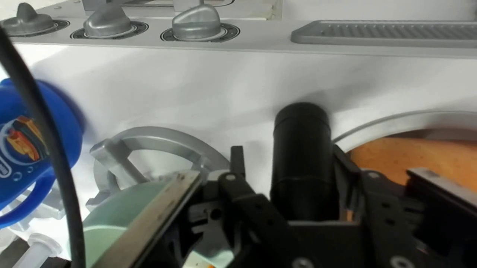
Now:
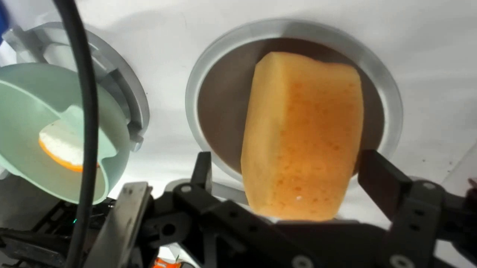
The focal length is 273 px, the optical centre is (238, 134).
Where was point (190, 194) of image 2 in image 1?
on the gripper
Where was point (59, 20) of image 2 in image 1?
[147, 124]
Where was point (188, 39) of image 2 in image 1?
hidden
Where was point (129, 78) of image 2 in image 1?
hidden
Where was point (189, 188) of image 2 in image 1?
on the gripper
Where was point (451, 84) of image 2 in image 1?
out of view
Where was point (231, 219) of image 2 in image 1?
on the gripper
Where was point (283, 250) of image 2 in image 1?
on the gripper
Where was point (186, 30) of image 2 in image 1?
hidden
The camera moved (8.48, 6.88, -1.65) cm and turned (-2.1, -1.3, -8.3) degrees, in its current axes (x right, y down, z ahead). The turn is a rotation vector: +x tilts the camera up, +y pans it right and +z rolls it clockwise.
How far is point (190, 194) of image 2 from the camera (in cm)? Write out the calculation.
Same point in image 1: it moves with the camera, so can't triangulate
Depth ≈ 10.9 cm
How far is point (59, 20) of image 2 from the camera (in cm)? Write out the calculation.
Same point in image 1: (147, 124)
Lens distortion: small
With the camera's turn undone = (147, 124) rotated by (2.1, 1.3, 8.3) degrees = (157, 102)
Disparity in x = 157 - 59 = 98 px
Pixels from centre = 157 - 238 = -81 px
Depth = (focal length × move right - pixels from centre × move ahead) / disparity = (273 × 8.48 - (-81) × (-1.65)) / 98 = (2315.04 - 133.65) / 98 = 2181.39 / 98 = 22.3 cm
